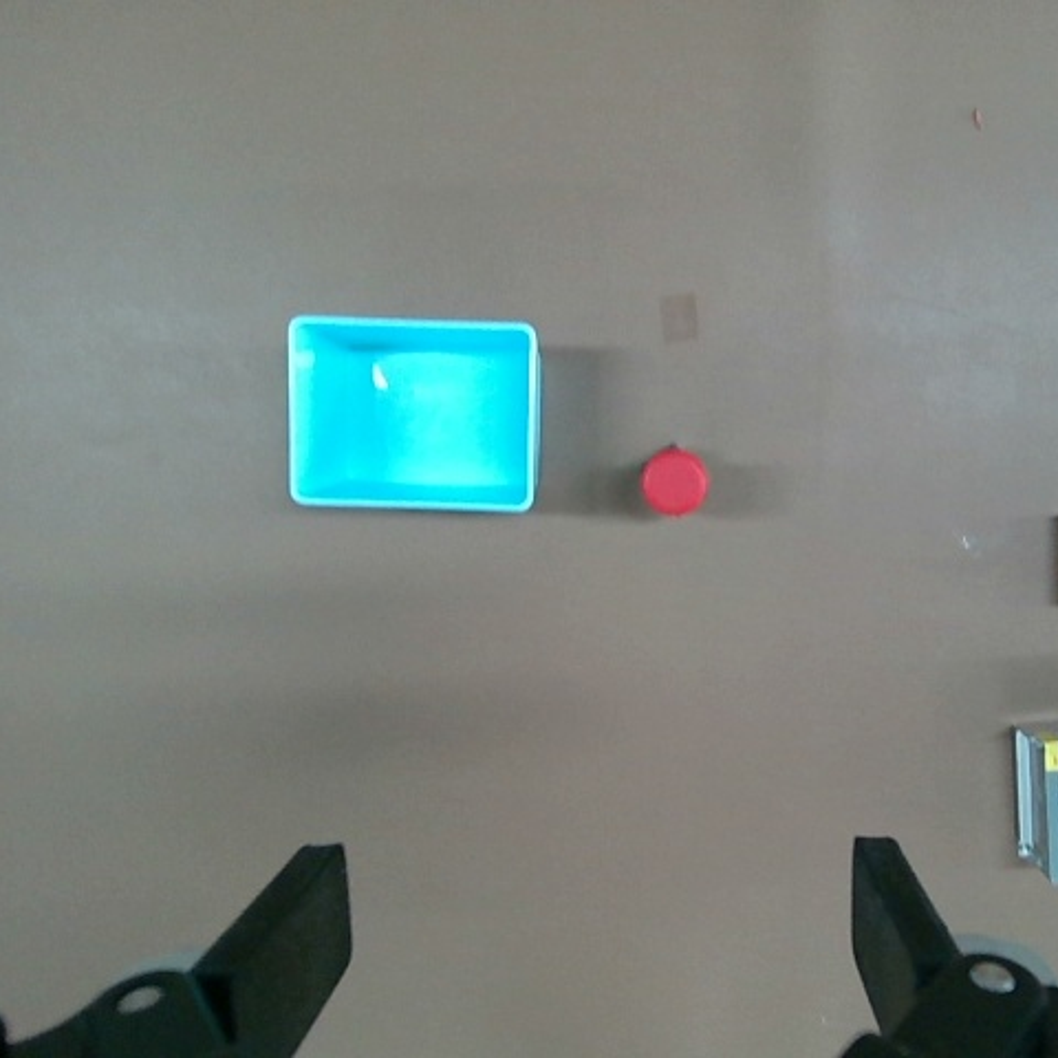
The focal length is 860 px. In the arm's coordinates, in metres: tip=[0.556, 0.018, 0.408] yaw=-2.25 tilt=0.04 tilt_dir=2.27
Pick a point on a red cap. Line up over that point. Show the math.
Red cap: pixel (675, 474)
Where the gripper would land: (649, 553)
Error right in the image ≈ 0.018 m
Error up in the image ≈ 0.056 m
Image right, in the arm's axes = (cos(yaw), sin(yaw)) = (cos(-2.25), sin(-2.25)) = (-0.628, -0.778)
Image up, in the arm's axes = (-sin(yaw), cos(yaw)) = (0.778, -0.628)
Move = error right × image right + error up × image up = 0.018 × (-0.628, -0.778) + 0.056 × (0.778, -0.628) = (0.032, -0.049) m
New position = tip + move = (0.556, 0.018) + (0.032, -0.049) = (0.588, -0.031) m
Length of the move = √(0.032² + (-0.049)²) = 0.059 m
Lined up already (within 0.02 m)? 0.059 ≥ 0.02, so no
